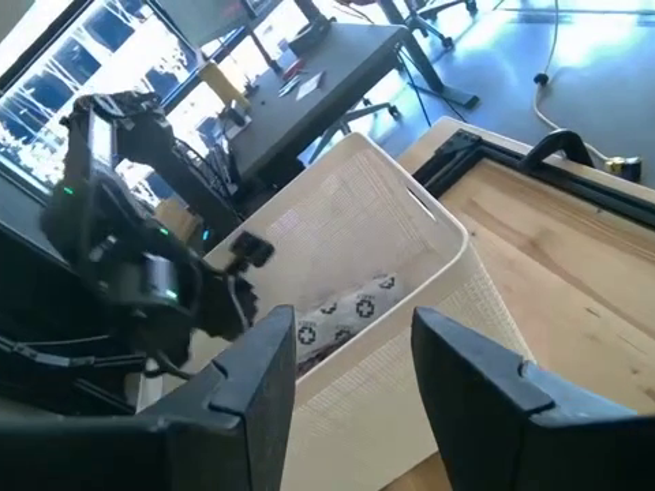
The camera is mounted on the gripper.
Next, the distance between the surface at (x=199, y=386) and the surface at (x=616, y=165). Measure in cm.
About 181.5 centimeters apart.
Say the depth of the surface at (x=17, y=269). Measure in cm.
It's roughly 249.8 centimeters from the lens.
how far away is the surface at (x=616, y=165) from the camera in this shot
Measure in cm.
It's about 153.9 centimeters away.
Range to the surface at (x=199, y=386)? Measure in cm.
About 6.6 centimeters.
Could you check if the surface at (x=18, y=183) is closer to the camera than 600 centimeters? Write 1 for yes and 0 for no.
1
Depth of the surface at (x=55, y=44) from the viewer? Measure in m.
Estimated at 3.032 meters.
